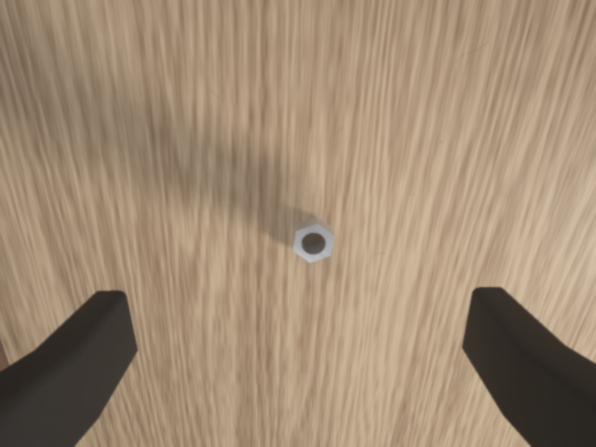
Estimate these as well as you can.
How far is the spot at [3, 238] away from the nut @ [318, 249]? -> About 11.2 centimetres apart.
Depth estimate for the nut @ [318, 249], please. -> 13.1 centimetres from the camera.
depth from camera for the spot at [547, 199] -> The depth is 12.7 centimetres.
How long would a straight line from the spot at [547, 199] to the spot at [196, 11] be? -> ~12.4 centimetres
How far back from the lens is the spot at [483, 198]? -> The spot at [483, 198] sits about 12.7 centimetres away.
